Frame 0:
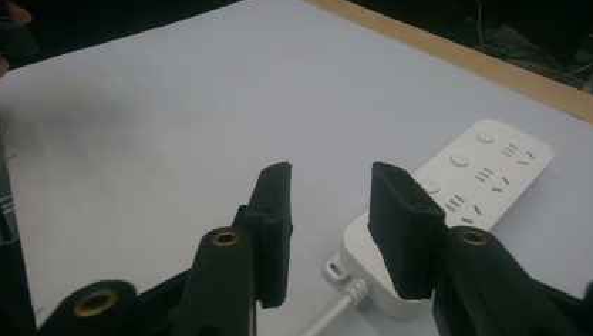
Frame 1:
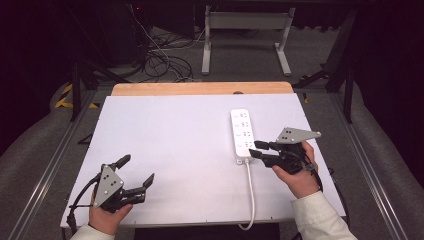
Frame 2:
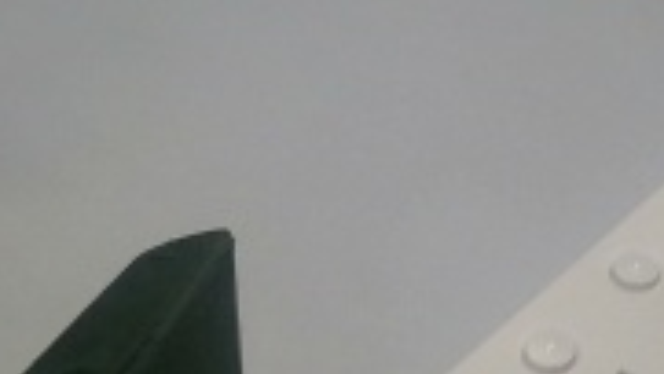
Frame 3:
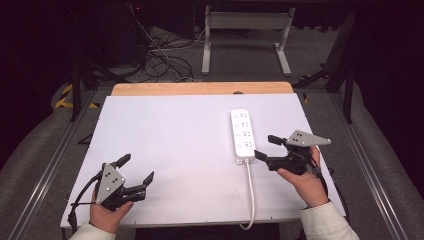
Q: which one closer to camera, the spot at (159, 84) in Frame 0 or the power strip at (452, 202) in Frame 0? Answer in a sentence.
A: It looks like the power strip at (452, 202) in Frame 0 is nearer.
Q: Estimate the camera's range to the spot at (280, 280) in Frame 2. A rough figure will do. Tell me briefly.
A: 297 millimetres.
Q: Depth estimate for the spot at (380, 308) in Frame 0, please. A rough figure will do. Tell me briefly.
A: 202 millimetres, roughly.
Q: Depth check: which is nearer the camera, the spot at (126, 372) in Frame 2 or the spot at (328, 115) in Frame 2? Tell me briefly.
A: The closer one is the spot at (126, 372) in Frame 2.
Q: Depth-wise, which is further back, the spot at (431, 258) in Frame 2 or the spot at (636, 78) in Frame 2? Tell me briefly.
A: The spot at (636, 78) in Frame 2 is the farther one.
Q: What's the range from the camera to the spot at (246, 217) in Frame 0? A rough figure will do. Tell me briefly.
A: 78 millimetres, roughly.
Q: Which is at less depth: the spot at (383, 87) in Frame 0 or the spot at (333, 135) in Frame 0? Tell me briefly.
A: The spot at (333, 135) in Frame 0.
